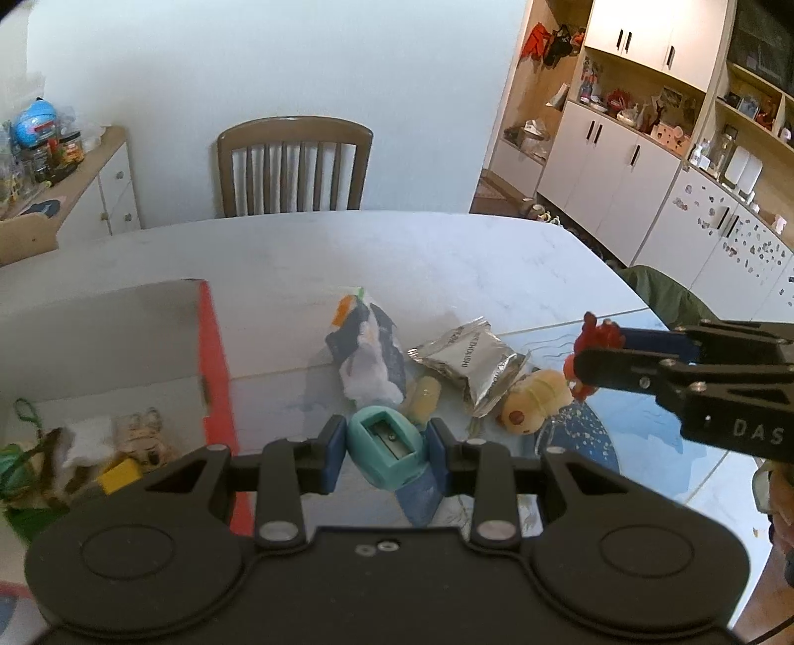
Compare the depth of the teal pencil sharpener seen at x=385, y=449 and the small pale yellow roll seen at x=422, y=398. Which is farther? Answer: the small pale yellow roll
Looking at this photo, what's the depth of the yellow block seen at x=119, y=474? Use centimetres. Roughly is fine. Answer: 18 centimetres
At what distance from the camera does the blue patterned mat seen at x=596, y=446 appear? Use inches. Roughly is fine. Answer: 13 inches
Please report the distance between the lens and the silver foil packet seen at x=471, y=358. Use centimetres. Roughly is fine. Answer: 34 centimetres
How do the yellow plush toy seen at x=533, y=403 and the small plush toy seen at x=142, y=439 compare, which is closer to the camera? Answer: the small plush toy
